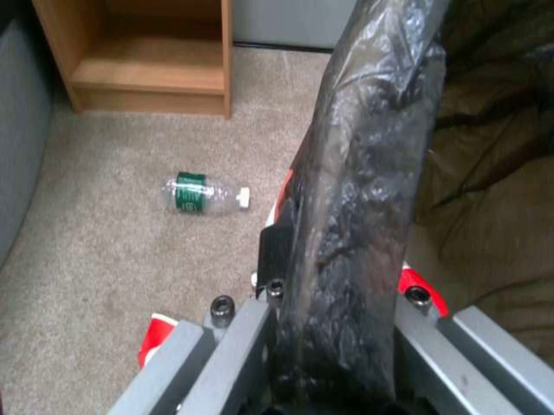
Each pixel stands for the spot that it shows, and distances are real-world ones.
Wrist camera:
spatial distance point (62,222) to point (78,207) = 3.6 centimeters
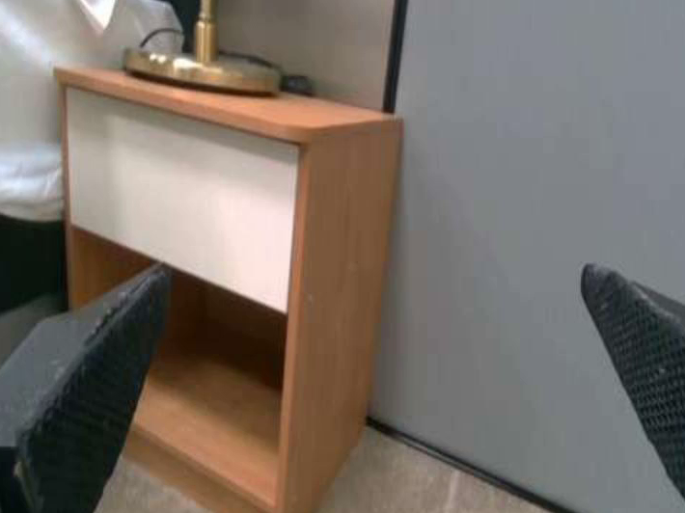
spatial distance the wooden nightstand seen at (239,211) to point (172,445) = 29.7 centimeters
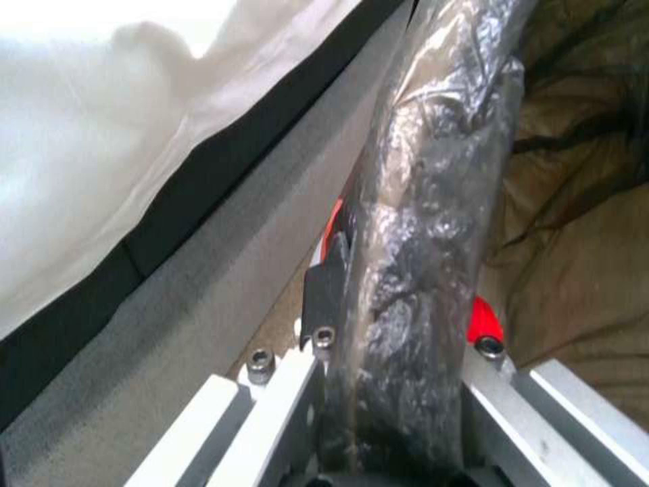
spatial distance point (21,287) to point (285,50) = 20.0 centimeters
